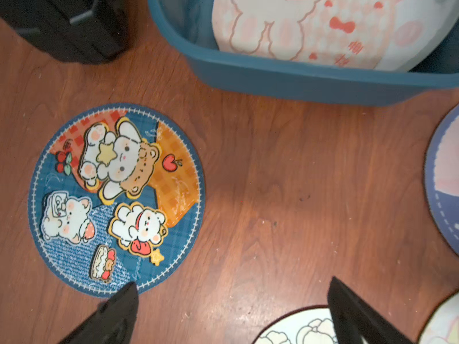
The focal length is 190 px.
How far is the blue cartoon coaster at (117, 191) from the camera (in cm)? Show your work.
Actual span ≈ 18.4 cm
Edge pixels: (28, 211), (204, 188)
Span in pixels = sqrt((204 - 28)^2 + (211 - 188)^2) = 177 px
Depth = focal length * actual span / span in pixels = 190 * 18.4 / 177 = 19.8 cm
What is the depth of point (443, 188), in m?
0.189
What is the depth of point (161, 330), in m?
0.189
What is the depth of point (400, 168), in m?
0.194
